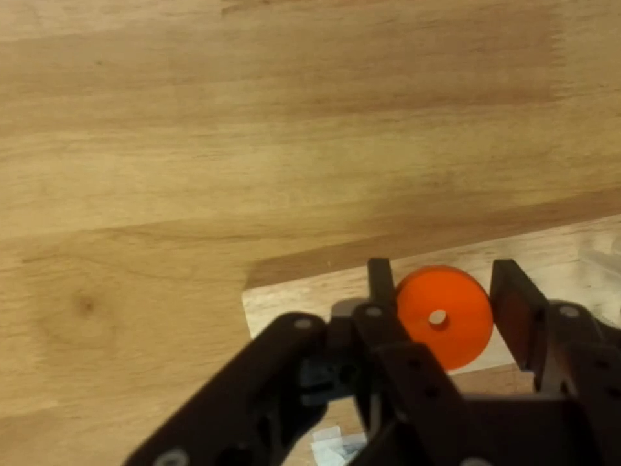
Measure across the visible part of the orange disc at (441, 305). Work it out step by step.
Physical size ≈ 3.8 cm
Endpoints: (408, 274), (485, 348)
Size in the image = √((485 − 408)² + (348 − 274)²) = 107 px
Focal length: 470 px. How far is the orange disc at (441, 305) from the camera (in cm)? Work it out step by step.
Distance from the camera = focal length × physical size ÷ size in the image = 470 × 3.8 ÷ 107 = 16.7 cm
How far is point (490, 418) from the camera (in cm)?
8.8
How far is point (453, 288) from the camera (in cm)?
17.0
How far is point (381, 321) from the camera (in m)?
0.12
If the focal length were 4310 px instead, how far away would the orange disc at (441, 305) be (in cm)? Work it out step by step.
Distance from the camera = focal length × physical size ÷ size in the image = 4310 × 3.8 ÷ 107 = 153.1 cm
